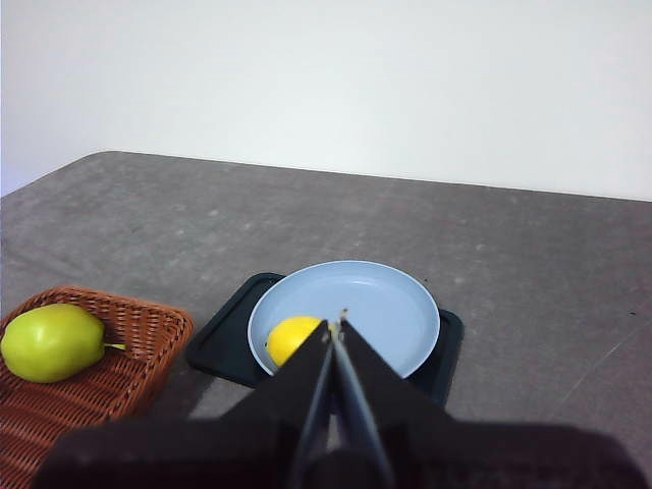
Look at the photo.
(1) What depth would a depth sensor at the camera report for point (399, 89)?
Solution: roughly 74.2 centimetres
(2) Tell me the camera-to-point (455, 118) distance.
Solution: roughly 73.7 centimetres
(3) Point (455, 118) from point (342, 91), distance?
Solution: roughly 19.3 centimetres
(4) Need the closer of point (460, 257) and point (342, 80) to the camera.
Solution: point (460, 257)
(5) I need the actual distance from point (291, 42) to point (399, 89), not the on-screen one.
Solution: roughly 19.6 centimetres
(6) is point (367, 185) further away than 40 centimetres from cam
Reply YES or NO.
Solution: YES
